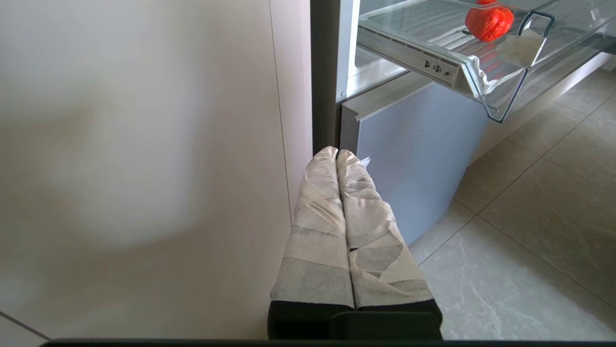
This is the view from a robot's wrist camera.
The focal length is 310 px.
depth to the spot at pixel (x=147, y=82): 36.0 cm
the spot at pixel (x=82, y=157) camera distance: 36.3 cm
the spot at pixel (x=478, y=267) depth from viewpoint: 118.9 cm
